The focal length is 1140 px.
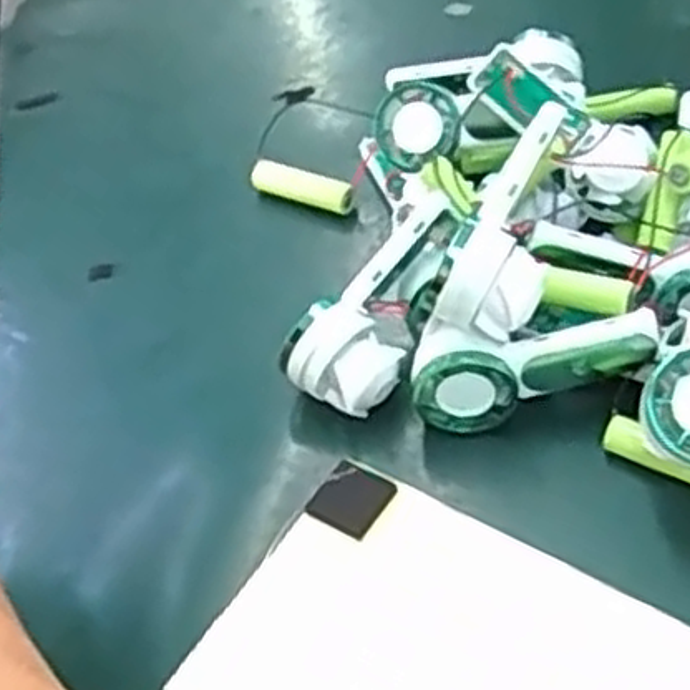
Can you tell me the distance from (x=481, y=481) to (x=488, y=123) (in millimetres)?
173

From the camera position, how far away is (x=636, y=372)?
1.458 ft

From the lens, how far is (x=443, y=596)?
41.9 centimetres

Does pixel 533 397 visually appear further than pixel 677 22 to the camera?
No

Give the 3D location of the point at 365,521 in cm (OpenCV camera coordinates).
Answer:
(0.8, 6.7, 43.6)

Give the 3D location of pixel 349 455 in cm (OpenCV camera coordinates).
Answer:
(0.2, 4.5, 46.4)

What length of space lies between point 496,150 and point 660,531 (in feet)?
0.648

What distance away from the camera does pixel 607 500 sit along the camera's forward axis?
433 mm

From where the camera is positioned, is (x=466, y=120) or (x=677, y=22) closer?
(x=466, y=120)

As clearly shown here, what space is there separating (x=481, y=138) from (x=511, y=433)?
0.150 m

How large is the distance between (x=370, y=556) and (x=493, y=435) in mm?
71

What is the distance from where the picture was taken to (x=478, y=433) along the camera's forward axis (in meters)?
0.458

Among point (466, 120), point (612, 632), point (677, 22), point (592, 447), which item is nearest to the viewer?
point (612, 632)

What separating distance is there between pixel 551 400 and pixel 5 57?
1.386 feet

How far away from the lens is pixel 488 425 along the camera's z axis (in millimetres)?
458

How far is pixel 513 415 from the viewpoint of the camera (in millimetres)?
456

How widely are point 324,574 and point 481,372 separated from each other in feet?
0.319

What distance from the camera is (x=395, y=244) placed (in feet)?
1.533

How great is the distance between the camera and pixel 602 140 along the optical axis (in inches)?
18.62

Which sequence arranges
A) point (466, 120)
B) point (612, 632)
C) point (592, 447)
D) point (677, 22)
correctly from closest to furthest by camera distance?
point (612, 632) → point (592, 447) → point (466, 120) → point (677, 22)

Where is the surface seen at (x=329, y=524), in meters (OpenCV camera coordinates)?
(-0.006, 0.068, 0.436)

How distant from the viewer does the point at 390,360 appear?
0.459 meters
